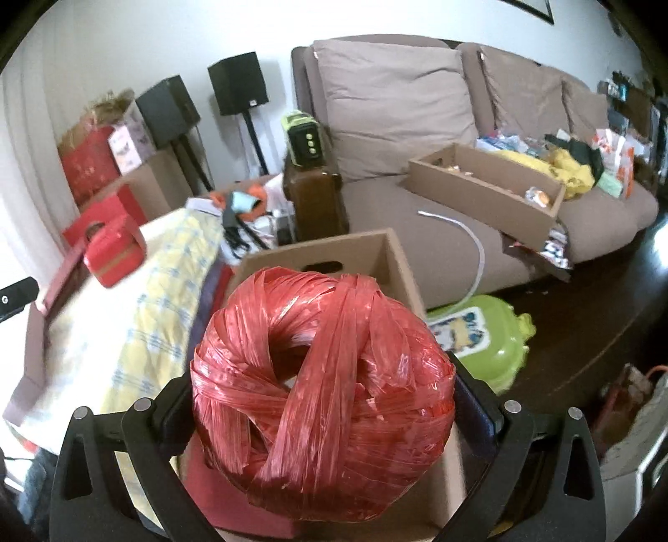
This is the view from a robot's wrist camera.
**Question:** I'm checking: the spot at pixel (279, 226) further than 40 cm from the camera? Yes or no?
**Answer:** Yes.

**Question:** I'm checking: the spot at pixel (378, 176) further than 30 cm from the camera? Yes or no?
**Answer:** Yes.

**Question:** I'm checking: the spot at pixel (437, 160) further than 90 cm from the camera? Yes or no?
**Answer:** No.

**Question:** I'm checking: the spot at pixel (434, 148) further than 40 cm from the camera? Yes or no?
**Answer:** Yes.

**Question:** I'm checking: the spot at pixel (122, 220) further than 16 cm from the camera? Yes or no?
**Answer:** Yes.

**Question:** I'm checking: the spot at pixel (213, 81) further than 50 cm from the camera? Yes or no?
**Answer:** Yes.

